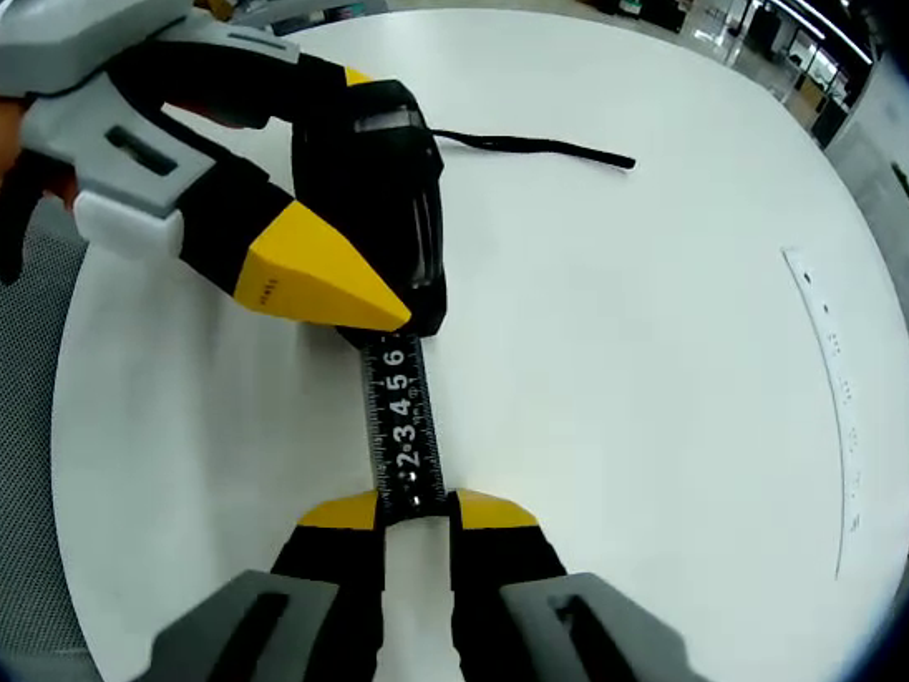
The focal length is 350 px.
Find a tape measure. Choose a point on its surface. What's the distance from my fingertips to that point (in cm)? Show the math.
Where the fingertips would meet: pixel (428, 486), depth: about 12.5 cm
Tape measure: pixel (407, 468), depth: about 11.2 cm
Ahead = object depth - fingertip depth = 11.2 - 12.5 = -1.3 cm
Right of the fingertips: about -0.8 cm
Down from the fingertips: about -1.3 cm
Straight-line distance = sqrt(ahead^2 + right^2 + down^2) = sqrt((-1.3)^2 + (-0.8)^2 + (-1.3)^2) = 2.0 cm
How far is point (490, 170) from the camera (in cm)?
19.0
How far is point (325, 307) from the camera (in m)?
0.09
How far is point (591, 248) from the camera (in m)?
0.17
